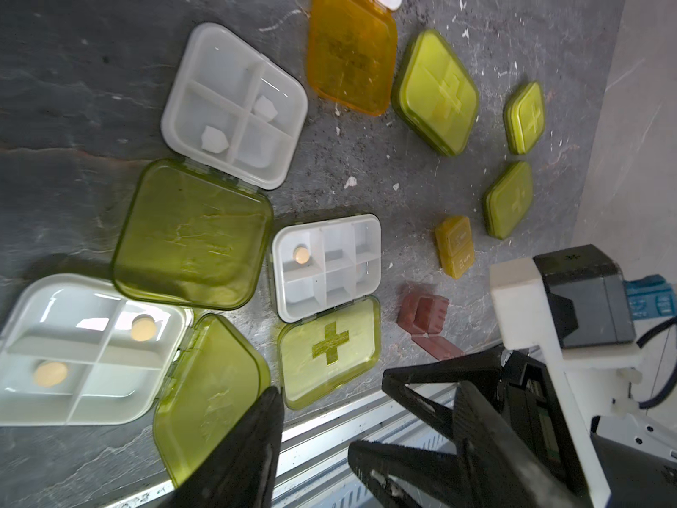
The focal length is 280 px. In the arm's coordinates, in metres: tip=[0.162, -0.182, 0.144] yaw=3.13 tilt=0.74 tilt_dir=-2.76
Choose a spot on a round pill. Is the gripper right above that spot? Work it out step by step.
Round pill: pixel (52, 371)
Where the gripper would land: (254, 299)
Gap right in the image ≈ -0.090 m
Gap up in the image ≈ -0.012 m
Image right, in the arm's axes = (cos(yaw), sin(yaw)) = (cos(3.13), sin(3.13)) = (-1.000, 0.012)
Image up, in the arm's axes = (-sin(yaw), cos(yaw)) = (-0.012, -1.000)
Move = gap right × image right + gap up × image up = -0.090 × (-1.000, 0.012) + (-0.012) × (-0.012, -1.000) = (0.090, 0.011) m
Target = tip + move = (0.162, -0.182) + (0.090, 0.011) = (0.252, -0.171) m
Distance to move = √(0.090² + 0.011²) = 0.091 m
Lined up (within 0.02 m)? 0.091 ≥ 0.02, so no
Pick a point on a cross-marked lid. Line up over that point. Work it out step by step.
Cross-marked lid: pixel (331, 346)
Where the gripper would land: (254, 299)
Gap right in the image ≈ 0.063 m
Gap up in the image ≈ -0.060 m
Image right, in the arm's axes = (cos(yaw), sin(yaw)) = (cos(3.13), sin(3.13)) = (-1.000, 0.012)
Image up, in the arm's axes = (-sin(yaw), cos(yaw)) = (-0.012, -1.000)
Move = gap right × image right + gap up × image up = 0.063 × (-1.000, 0.012) + (-0.060) × (-0.012, -1.000) = (-0.062, 0.061) m
Target = tip + move = (0.162, -0.182) + (-0.062, 0.061) = (0.100, -0.121) m
Distance to move = √((-0.062)² + 0.061²) = 0.087 m
Already lined up (within 0.02 m)? 0.087 ≥ 0.02, so no
